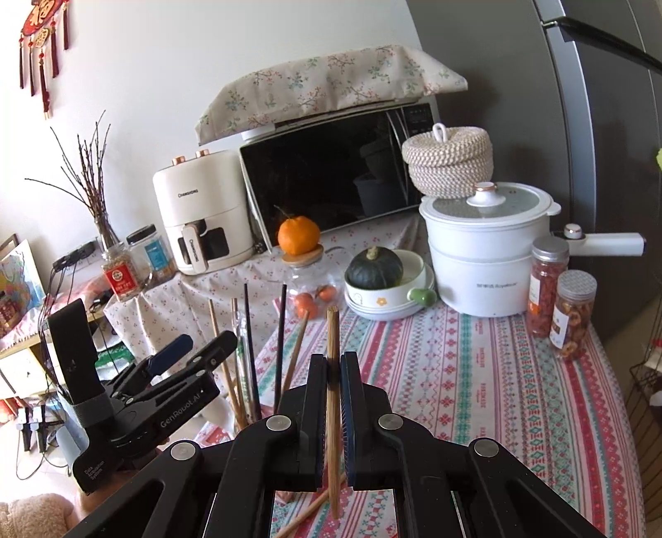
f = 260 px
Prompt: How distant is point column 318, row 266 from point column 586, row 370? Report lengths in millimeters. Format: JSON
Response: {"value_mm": 512}

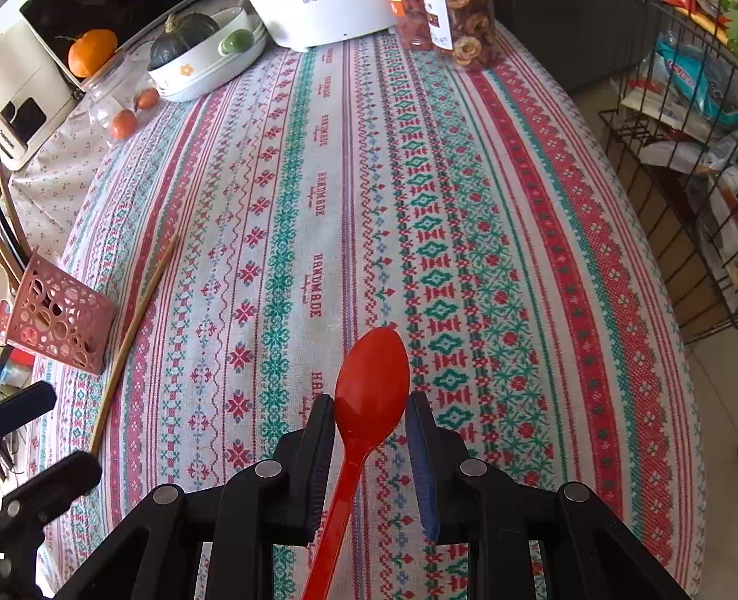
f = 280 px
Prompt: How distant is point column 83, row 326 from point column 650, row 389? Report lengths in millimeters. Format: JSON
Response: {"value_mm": 384}

